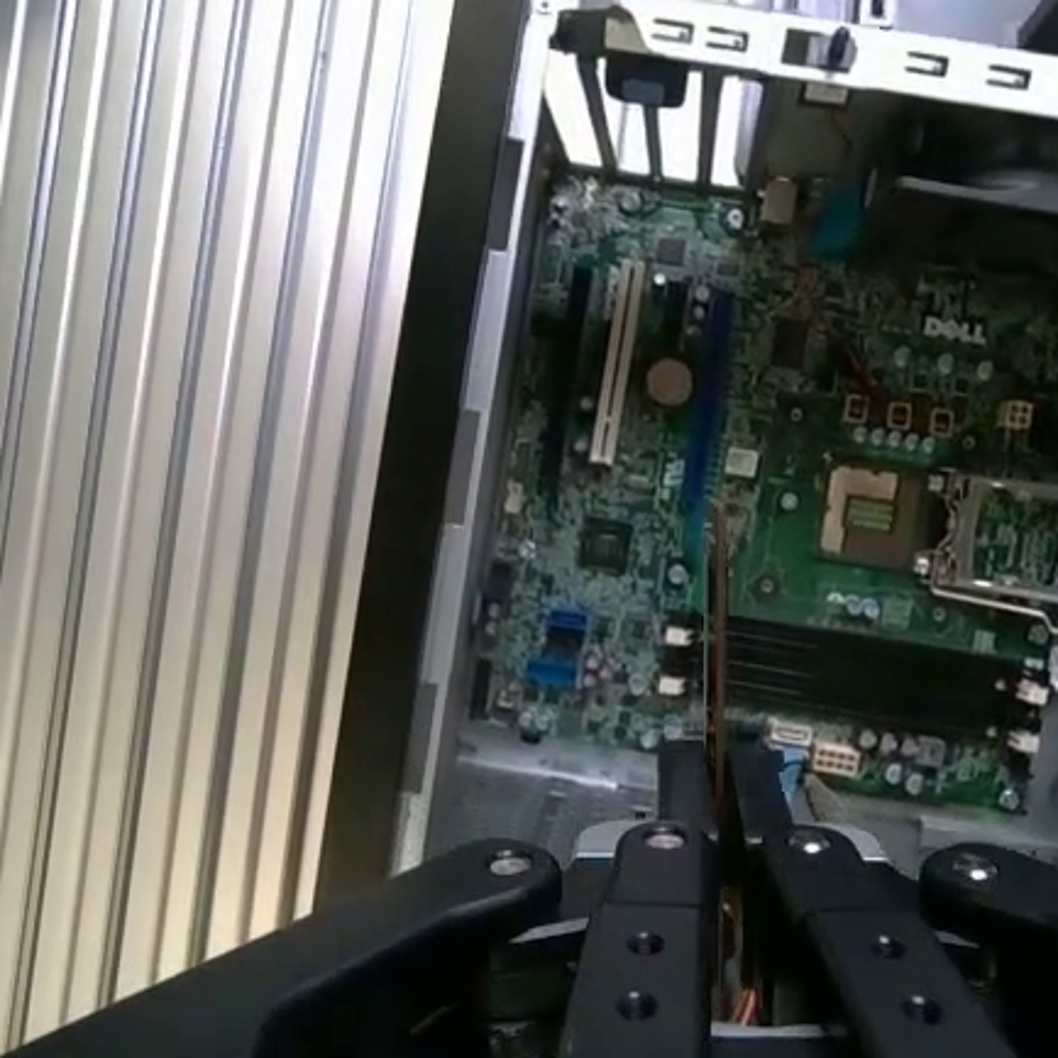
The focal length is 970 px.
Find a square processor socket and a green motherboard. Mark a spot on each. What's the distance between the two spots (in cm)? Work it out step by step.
Square processor socket: at (875, 511), depth ~ 41.4 cm
Green motherboard: at (707, 370), depth ~ 41.2 cm
Difference in the image plane ~ 9.4 cm
Depth difference = 41.4 - 41.2 = 0.2 cm
Straight-line distance = sqrt(difference in the image plane**2 + depth difference**2) = sqrt(9.4**2 + 0.2**2) = 9.4 cm
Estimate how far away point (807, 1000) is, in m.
0.096
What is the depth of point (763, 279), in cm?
41.4
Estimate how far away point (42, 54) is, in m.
0.441
